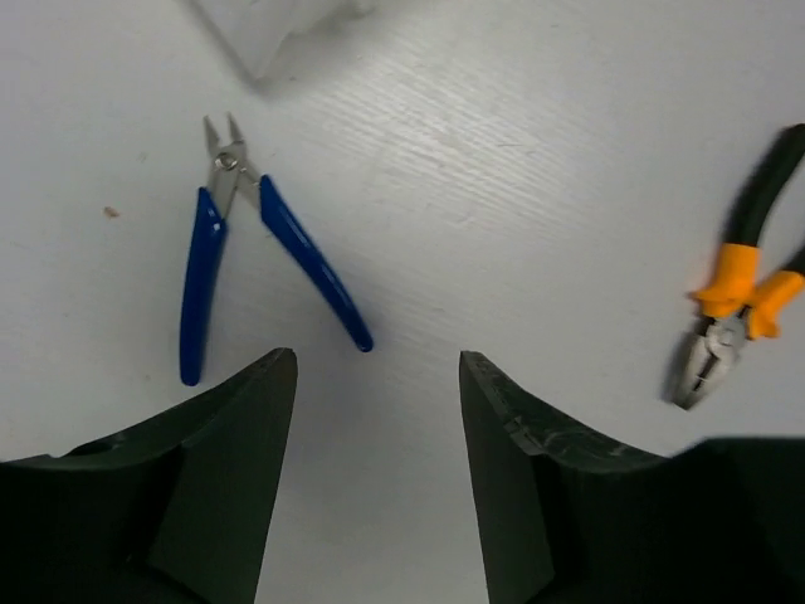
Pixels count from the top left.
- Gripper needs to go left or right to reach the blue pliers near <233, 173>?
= left
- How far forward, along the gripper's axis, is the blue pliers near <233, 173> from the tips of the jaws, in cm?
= 10.4
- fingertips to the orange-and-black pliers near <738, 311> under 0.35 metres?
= yes
